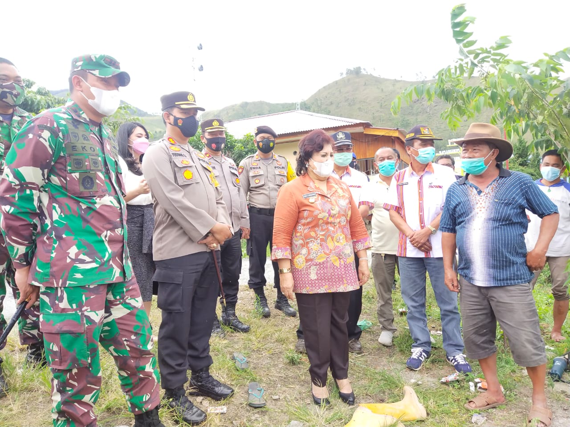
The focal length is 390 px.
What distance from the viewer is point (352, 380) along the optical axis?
11.2ft

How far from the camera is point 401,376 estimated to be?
135 inches

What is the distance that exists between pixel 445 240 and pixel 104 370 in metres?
3.05

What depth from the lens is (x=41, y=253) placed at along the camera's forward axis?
204 centimetres

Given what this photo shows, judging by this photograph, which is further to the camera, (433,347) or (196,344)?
(433,347)

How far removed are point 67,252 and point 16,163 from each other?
0.51 m

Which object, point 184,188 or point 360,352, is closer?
point 184,188

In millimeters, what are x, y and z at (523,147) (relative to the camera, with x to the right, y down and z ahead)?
(8826, -2459, 14484)

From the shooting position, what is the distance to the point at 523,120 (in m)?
3.19

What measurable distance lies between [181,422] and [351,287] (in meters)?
1.52

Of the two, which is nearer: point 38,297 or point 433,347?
point 38,297

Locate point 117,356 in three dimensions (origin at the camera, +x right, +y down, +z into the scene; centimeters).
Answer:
(-99, 85, 232)

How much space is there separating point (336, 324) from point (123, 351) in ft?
5.11

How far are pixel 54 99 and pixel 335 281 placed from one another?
1126 cm

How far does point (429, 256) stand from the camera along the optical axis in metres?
3.66

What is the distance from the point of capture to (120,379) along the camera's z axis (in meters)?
2.37

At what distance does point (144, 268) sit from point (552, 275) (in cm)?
418

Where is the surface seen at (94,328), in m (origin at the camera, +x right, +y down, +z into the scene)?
(-1.02, 0.62, 2.11)

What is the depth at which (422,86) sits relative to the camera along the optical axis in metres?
3.39

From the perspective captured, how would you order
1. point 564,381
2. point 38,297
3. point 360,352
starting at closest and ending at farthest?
point 38,297, point 564,381, point 360,352

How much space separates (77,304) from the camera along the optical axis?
2.05 meters

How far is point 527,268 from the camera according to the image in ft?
9.36

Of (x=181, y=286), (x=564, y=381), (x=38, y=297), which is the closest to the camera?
(x=38, y=297)
